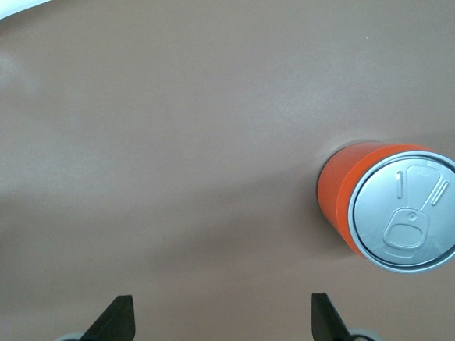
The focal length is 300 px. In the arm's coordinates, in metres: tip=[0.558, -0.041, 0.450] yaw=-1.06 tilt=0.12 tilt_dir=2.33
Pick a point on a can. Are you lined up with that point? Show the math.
Can: at (401, 203)
Where the gripper would land: (261, 185)
Error right in the picture ~ 0.194 m
Error up in the picture ~ 0.003 m
Picture right, in the arm's axes = (cos(yaw), sin(yaw)) = (cos(-1.06), sin(-1.06)) = (0.489, -0.872)
Picture up, in the arm's axes = (-sin(yaw), cos(yaw)) = (0.872, 0.489)
Move = error right * picture right + error up * picture up = 0.194 * (0.489, -0.872) + 0.003 * (0.872, 0.489) = (0.097, -0.168) m
Goal = tip + move = (0.558, -0.041) + (0.097, -0.168) = (0.655, -0.209) m
Length of the move = sqrt(0.097**2 + (-0.168)**2) = 0.194 m
Lined up (within 0.02 m)? 0.194 >= 0.02, so no
